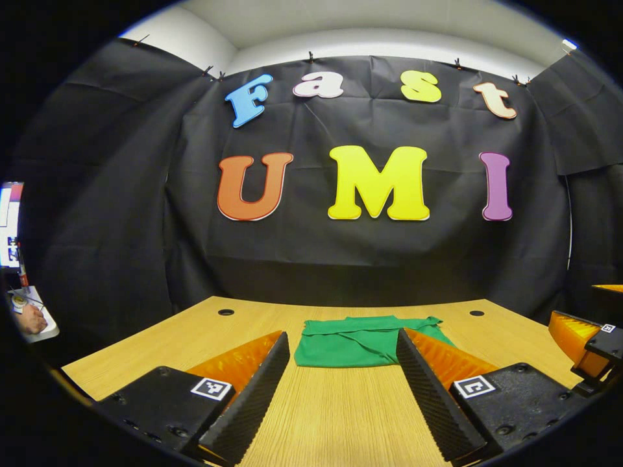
Is distance camera to the surface at <281, 311> smaller than 100 centimeters?
yes
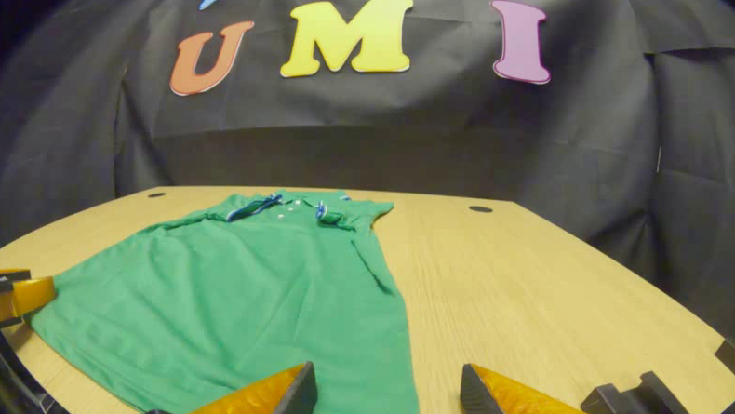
Is distance camera to the surface at <407, 351> smaller than 8 centimeters?
no
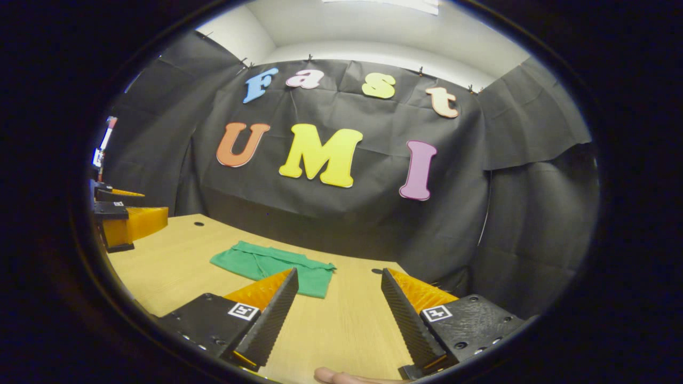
Is distance camera to the surface at <244, 196> smaller than 200 centimeters?
yes
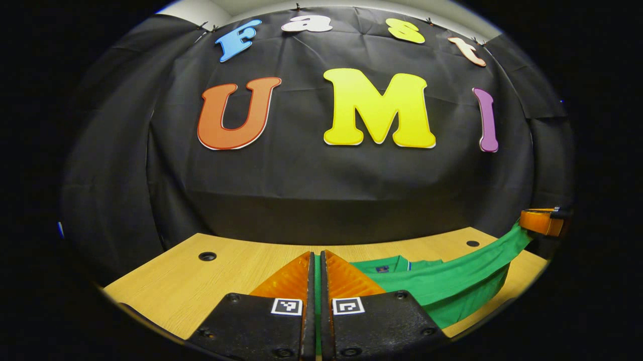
Is distance camera to the surface at <233, 86> smaller than 96 centimeters?
yes
